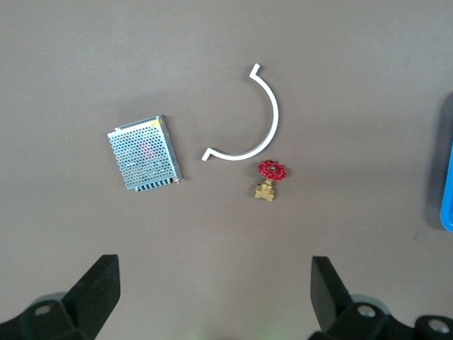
### Is the metal box at <142, 145> too wide for fingers limited to a 20 centimetres opening? (yes/no)
No

### Which way must the metal box at <142, 145> move to be centred horizontally in the photo, right or left?
right

